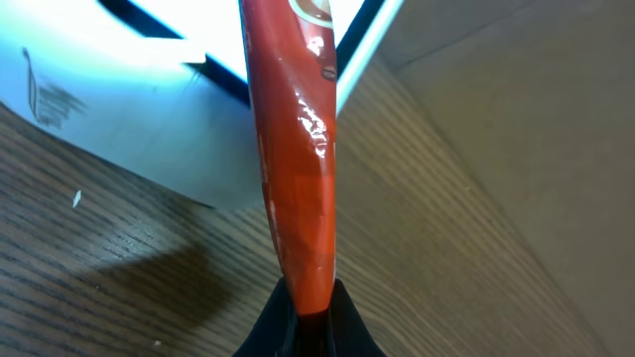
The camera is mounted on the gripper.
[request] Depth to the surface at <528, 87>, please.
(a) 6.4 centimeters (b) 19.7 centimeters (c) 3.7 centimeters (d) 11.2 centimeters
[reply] b
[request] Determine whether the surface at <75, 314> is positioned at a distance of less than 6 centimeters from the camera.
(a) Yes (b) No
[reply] b
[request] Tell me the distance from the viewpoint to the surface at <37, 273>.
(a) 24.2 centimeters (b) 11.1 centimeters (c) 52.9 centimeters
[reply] b
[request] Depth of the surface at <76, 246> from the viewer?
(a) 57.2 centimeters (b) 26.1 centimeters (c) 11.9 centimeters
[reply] c
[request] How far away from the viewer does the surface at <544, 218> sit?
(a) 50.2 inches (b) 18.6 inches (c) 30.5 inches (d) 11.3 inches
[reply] d
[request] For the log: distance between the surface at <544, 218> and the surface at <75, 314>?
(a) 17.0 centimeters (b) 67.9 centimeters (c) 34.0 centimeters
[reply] c
